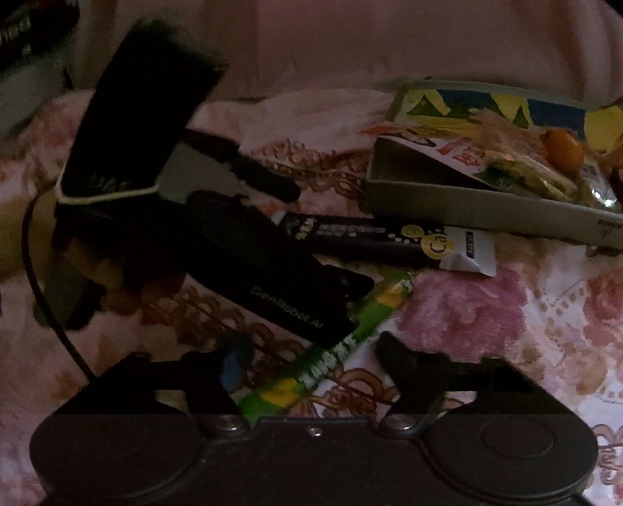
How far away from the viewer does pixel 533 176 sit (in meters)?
0.145

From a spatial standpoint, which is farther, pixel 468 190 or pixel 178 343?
pixel 178 343

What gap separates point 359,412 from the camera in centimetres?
13.3

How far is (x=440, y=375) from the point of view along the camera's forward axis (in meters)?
0.077

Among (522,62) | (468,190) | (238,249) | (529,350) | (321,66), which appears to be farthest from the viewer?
(321,66)

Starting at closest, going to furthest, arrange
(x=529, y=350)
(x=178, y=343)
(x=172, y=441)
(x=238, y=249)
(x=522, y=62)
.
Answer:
(x=172, y=441)
(x=238, y=249)
(x=529, y=350)
(x=178, y=343)
(x=522, y=62)

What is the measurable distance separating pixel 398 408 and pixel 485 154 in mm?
187

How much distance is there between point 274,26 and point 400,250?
0.538 m

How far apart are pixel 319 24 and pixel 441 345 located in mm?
564

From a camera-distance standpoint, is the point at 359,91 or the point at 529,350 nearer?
the point at 529,350

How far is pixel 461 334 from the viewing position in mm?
145

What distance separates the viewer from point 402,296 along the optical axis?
0.555 ft

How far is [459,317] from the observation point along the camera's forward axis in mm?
150

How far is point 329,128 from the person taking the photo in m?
0.281

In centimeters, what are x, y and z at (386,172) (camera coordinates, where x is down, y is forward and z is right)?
(-7.3, 20.7, 5.3)

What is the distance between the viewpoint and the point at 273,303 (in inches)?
3.73

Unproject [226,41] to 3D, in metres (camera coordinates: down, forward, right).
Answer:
(-0.505, 0.477, -0.199)

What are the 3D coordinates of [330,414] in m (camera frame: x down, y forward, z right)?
(0.074, 0.135, 0.008)

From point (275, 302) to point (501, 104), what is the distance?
38.8 centimetres

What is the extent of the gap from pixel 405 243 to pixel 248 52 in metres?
0.574

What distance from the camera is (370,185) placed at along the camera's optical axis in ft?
0.634
